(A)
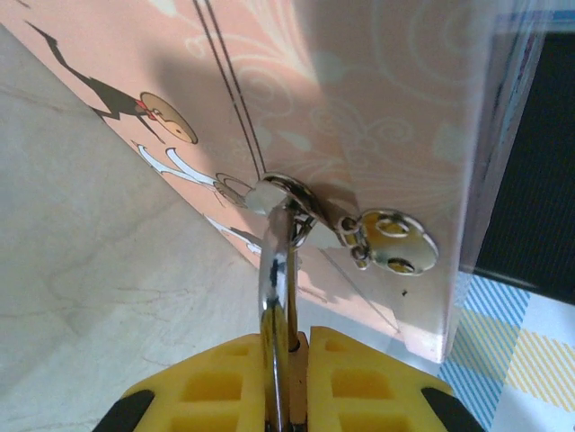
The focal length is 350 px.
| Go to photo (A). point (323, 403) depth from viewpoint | 6.1 cm. |
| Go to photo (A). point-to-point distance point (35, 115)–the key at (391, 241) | 8.1 cm. |
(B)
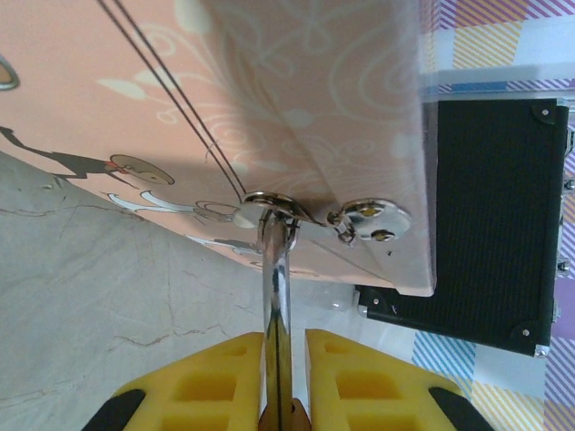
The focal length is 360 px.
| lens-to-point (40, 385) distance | 10.5 cm. |
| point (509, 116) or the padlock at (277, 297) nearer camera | The padlock at (277, 297). |
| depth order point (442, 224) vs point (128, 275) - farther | Point (442, 224). |
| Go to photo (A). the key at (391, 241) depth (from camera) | 6.9 cm. |
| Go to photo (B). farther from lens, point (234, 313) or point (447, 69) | Point (447, 69). |
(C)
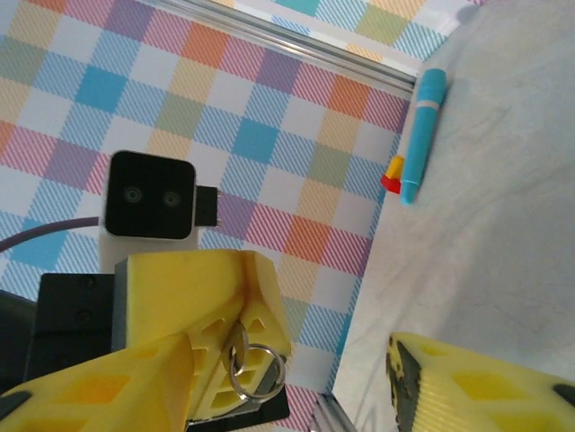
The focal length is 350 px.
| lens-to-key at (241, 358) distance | 9.5 cm. |
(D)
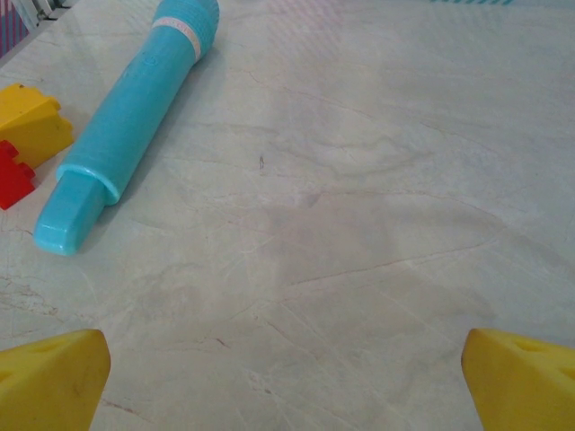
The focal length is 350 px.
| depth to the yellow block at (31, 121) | 19.5 cm. |
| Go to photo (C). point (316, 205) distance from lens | 79.2 cm. |
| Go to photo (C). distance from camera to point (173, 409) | 7.1 cm. |
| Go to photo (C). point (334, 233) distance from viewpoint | 79.2 cm. |
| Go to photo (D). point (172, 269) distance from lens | 16.8 cm. |
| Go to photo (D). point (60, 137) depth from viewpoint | 21.2 cm. |
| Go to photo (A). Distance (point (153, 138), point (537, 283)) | 45.1 cm. |
